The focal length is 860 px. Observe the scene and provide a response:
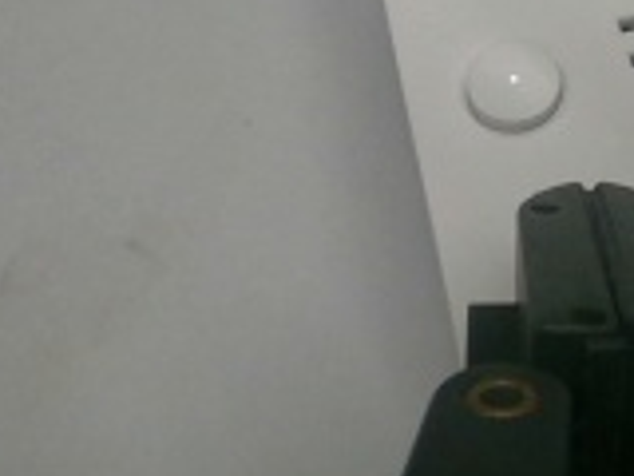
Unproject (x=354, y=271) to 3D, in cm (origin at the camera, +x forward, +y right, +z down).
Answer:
(15.6, 0.7, 0.6)

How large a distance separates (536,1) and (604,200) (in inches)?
2.08

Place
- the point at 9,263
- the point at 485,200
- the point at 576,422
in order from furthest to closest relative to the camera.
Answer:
1. the point at 9,263
2. the point at 485,200
3. the point at 576,422

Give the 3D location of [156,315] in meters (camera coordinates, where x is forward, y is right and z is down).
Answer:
(0.161, -0.027, 0.013)

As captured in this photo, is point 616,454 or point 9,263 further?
point 9,263

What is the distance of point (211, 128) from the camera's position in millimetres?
172

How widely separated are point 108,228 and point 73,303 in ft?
0.048

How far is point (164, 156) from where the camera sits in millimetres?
171

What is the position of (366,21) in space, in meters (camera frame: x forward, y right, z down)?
(0.173, 0.010, -0.043)

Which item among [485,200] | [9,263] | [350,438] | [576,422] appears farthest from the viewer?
[9,263]

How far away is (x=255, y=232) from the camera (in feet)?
0.533

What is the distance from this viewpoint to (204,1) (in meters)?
0.182

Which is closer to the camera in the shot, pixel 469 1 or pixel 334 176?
pixel 469 1

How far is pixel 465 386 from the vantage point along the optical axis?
0.071 meters

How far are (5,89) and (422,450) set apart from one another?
144 mm

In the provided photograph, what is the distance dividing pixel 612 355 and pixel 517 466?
1.5cm

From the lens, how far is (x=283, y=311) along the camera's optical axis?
0.513 ft

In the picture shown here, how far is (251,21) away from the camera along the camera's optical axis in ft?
0.584

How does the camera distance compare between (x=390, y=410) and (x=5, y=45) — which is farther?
(x=5, y=45)

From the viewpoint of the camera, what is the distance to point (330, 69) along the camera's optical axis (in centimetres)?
17.1

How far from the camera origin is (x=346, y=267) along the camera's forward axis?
0.514ft

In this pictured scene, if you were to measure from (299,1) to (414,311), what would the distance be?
0.069m

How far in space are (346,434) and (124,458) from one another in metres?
0.037
